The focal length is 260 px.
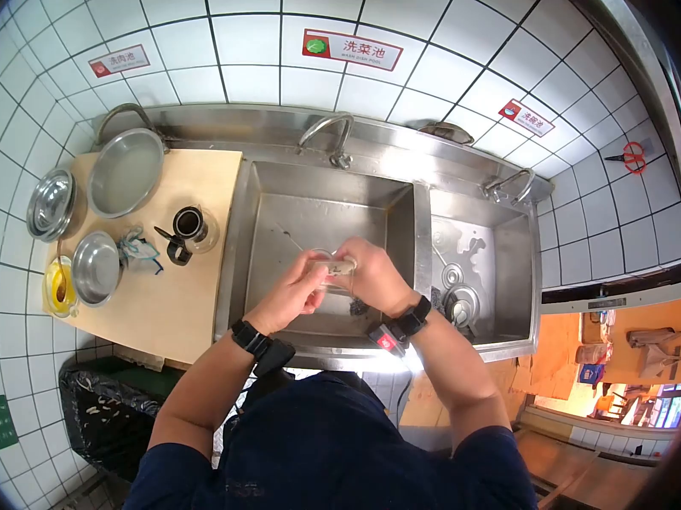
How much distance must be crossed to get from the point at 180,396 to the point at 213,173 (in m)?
0.57

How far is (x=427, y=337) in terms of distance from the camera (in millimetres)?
352

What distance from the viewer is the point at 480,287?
1010 millimetres

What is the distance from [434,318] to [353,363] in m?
1.22

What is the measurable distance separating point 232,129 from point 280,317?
63.1cm

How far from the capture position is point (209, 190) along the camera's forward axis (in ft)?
2.06

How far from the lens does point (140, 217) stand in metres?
0.58

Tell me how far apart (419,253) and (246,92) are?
67.1 cm

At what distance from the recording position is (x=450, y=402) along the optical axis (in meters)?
0.34

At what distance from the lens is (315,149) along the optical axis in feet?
2.41

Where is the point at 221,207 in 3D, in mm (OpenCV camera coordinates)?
(-309, -124, 625)

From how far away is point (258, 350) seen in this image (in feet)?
1.17

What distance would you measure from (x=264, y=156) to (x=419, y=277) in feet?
1.87

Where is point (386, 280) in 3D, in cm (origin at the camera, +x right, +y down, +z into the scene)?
(6.7, 3.7, 37.1)

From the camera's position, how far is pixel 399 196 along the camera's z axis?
34.70 inches

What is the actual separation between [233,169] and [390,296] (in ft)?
1.82

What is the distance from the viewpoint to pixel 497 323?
3.183 ft

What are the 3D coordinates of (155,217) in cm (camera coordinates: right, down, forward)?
(-51.5, -10.3, 59.1)
